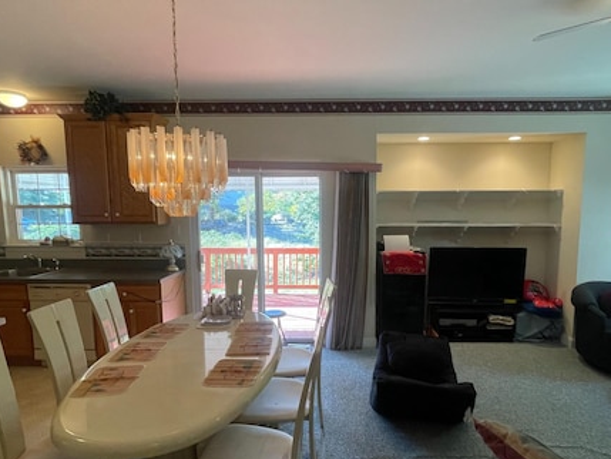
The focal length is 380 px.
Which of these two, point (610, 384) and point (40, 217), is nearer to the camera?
point (610, 384)

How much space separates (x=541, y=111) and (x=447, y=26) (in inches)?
83.6

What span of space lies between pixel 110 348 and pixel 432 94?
11.4 feet

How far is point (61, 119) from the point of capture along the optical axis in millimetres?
3937

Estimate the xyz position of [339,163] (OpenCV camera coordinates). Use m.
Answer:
(0.36, -0.65, 3.85)

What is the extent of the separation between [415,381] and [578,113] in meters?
3.25

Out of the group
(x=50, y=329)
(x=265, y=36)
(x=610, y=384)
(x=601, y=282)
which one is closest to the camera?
(x=50, y=329)

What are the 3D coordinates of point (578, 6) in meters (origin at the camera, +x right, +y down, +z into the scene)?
(1.47, -1.19, 2.02)

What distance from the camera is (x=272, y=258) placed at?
14.0 feet

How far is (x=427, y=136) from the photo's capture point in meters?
3.97

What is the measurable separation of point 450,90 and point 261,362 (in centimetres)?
306

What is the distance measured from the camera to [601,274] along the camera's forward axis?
373 cm

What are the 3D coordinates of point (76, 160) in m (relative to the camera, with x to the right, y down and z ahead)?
(-2.16, -0.64, 3.77)

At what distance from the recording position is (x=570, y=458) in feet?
6.92

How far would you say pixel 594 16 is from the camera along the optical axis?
2.12 metres

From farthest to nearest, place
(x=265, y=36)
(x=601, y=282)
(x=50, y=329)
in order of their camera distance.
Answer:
(x=601, y=282)
(x=265, y=36)
(x=50, y=329)

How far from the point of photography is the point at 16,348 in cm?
360

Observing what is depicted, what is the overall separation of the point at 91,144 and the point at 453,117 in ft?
11.6

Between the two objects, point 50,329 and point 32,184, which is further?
point 32,184

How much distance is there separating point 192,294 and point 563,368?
371 cm

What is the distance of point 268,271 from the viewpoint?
4318mm

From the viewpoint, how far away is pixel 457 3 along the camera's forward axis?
2.01 meters

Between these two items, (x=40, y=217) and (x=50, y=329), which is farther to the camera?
(x=40, y=217)
